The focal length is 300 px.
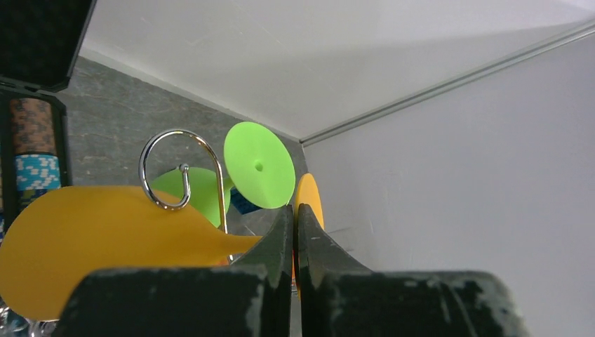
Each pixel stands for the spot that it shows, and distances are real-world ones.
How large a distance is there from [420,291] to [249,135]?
0.745 ft

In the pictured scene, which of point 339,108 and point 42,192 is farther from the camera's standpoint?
point 339,108

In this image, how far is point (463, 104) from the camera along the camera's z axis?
91.4cm

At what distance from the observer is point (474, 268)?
84.6 cm

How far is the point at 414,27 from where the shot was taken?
0.671 m

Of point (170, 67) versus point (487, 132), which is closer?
point (170, 67)

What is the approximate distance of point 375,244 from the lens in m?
0.992

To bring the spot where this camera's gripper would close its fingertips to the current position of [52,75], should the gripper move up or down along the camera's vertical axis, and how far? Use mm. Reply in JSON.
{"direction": "up", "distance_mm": 140}

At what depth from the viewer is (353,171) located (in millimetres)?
1063

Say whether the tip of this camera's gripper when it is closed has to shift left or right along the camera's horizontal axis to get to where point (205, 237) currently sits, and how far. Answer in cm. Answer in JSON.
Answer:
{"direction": "left", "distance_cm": 5.0}

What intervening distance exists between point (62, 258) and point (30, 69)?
0.342m

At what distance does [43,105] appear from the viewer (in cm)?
36.8

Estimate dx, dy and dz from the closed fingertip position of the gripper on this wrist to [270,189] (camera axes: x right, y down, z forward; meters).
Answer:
(-0.024, -0.002, 0.098)

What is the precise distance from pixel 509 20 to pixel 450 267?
0.662m

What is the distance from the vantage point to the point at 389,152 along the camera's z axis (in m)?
1.011

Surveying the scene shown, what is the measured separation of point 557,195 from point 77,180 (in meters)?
1.044

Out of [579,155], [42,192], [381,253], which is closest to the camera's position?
[42,192]

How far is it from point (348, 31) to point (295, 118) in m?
0.378

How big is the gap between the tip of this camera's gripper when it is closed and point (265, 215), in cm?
66.6

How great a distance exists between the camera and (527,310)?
2.541 feet

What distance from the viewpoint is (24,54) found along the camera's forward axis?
358 millimetres

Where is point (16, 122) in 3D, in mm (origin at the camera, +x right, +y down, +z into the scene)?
(-329, -54, 345)

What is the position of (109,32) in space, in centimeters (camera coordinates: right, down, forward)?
(-32.7, -23.1, 50.8)

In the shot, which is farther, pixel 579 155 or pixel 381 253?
pixel 381 253

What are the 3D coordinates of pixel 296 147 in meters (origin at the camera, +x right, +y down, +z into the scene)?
(-0.021, -0.079, 1.080)

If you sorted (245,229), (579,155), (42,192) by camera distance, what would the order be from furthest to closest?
(579,155)
(245,229)
(42,192)

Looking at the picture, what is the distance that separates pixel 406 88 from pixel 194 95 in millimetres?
626
